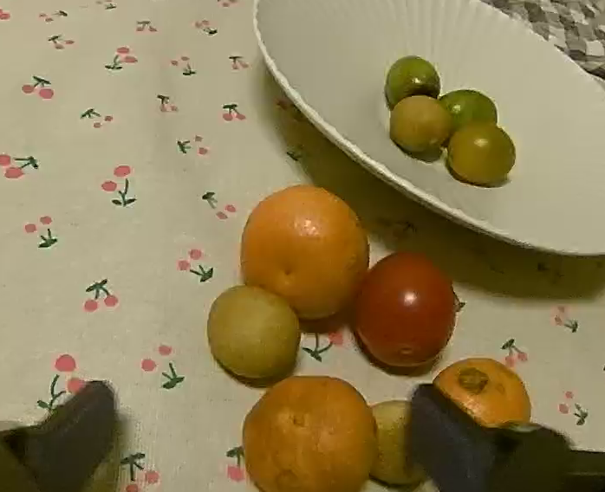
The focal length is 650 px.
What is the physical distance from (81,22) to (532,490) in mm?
285

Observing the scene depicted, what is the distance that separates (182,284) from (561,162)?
0.21 meters

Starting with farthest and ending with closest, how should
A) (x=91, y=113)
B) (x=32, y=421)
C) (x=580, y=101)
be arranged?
(x=580, y=101) → (x=91, y=113) → (x=32, y=421)

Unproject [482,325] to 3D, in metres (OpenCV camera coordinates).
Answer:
(0.069, 0.030, 0.240)

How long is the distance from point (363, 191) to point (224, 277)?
0.08 meters

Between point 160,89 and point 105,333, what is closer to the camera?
point 105,333

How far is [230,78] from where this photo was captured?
29.4 cm

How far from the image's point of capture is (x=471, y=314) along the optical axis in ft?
0.79

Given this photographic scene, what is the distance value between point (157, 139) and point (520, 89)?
21.1 cm

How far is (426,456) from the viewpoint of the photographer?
0.13 meters

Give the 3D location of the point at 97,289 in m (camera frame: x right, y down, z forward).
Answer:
(-0.064, 0.014, 0.196)

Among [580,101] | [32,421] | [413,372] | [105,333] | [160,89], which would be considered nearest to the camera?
[32,421]

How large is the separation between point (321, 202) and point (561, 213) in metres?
0.13

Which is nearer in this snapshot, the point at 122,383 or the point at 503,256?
the point at 122,383

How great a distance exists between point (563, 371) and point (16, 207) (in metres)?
0.21

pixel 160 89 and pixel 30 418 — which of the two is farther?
pixel 160 89

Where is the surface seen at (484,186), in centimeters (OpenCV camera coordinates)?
(8.4, -2.7, 29.0)

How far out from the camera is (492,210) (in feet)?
0.86

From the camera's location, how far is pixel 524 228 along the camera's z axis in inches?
9.71

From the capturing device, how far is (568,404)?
227 millimetres

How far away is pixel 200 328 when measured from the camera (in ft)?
0.65

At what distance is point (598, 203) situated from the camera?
0.910 ft

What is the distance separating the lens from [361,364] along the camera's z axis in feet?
0.70
